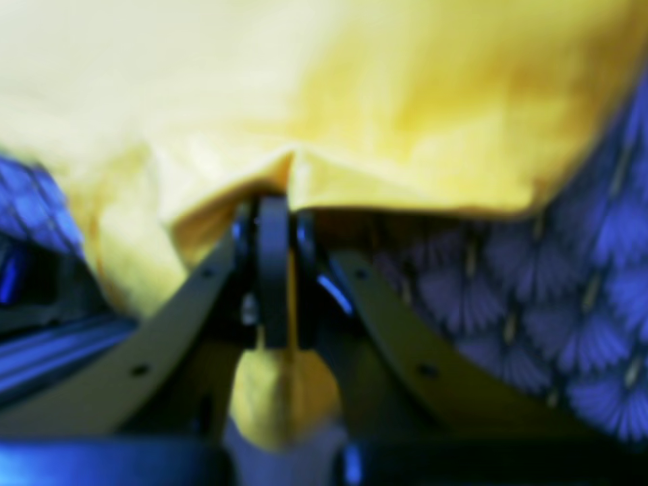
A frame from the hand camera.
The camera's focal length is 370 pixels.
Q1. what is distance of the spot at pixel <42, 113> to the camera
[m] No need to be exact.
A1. 0.20 m.

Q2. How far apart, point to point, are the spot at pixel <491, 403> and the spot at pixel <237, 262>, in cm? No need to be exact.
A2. 6 cm.

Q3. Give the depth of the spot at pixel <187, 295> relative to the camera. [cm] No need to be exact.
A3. 8 cm.

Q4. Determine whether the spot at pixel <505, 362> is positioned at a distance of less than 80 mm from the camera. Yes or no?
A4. No.

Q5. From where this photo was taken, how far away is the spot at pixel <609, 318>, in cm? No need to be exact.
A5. 14 cm.

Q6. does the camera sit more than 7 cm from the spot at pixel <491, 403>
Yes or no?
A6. No.

